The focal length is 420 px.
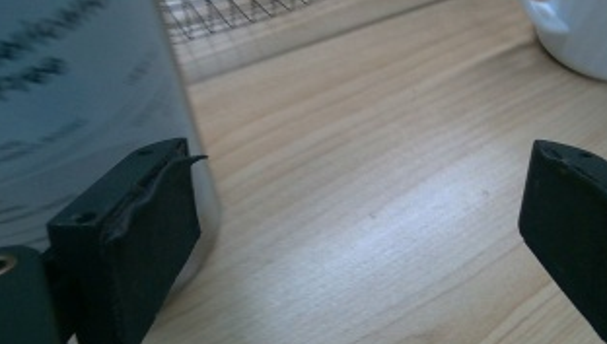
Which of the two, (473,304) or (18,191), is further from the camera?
(473,304)

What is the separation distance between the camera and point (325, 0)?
0.281 metres

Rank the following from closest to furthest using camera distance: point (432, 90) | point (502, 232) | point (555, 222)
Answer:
point (555, 222), point (502, 232), point (432, 90)

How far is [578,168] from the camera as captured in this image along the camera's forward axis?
0.076m

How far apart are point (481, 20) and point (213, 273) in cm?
23.1

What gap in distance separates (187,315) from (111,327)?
9.9 centimetres

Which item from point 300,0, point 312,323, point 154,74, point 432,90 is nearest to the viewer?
point 154,74

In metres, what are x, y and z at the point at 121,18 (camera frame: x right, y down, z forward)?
(-0.037, -0.032, 0.089)

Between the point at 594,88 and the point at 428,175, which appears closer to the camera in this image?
the point at 428,175

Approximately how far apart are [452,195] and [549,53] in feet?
0.436

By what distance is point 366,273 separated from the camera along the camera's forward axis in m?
0.173

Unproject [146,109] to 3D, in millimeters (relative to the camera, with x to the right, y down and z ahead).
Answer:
(-38, -15, 105)

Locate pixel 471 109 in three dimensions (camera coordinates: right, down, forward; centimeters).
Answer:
(9.2, -3.4, 22.5)

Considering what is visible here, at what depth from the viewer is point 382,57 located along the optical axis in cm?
24.9

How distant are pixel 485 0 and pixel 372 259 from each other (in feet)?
0.697

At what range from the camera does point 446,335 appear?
0.518 ft

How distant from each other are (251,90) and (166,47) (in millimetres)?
121

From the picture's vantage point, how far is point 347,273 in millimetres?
173

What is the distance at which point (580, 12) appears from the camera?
21.6 centimetres

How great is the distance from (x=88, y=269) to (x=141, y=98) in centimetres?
4.8

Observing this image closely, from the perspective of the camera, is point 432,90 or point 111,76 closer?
point 111,76

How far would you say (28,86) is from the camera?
0.080 m

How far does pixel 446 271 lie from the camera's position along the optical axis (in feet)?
0.567
